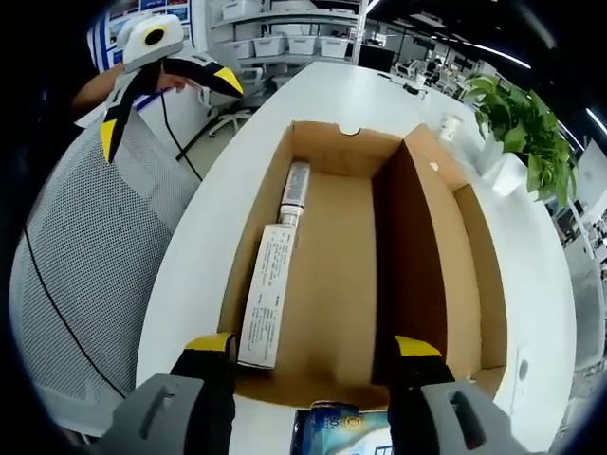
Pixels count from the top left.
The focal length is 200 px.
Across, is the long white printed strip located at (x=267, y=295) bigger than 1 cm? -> Yes.
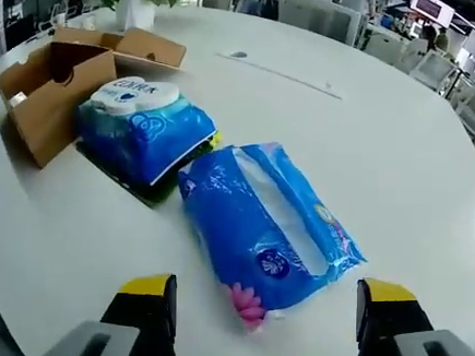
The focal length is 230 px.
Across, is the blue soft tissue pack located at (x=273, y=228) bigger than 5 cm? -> Yes.
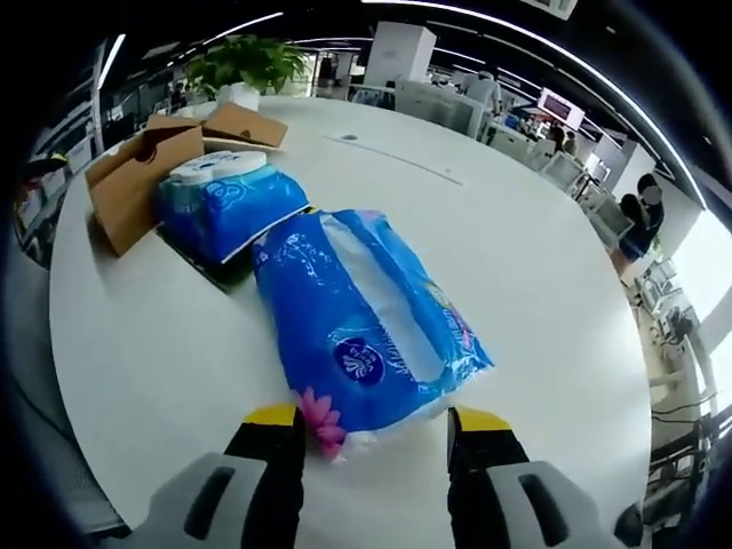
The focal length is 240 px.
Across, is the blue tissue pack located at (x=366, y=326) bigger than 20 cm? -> No.
